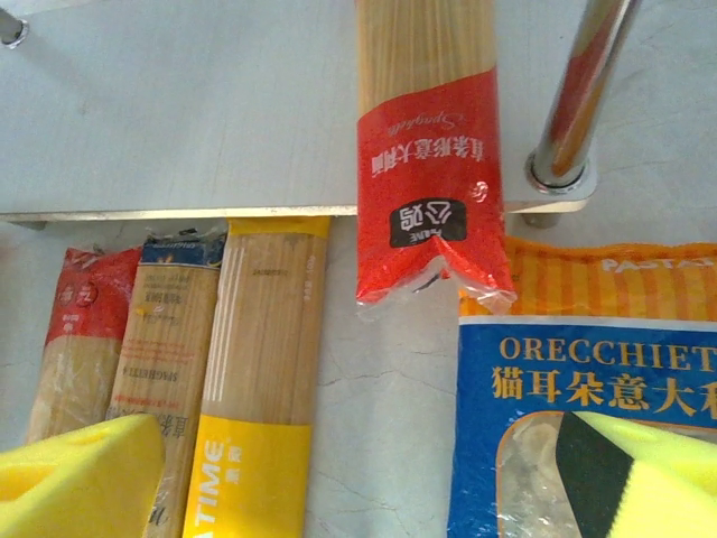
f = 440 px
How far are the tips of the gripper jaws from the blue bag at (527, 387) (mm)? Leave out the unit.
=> 161
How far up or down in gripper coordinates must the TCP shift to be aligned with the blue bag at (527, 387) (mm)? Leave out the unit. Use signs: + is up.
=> -81
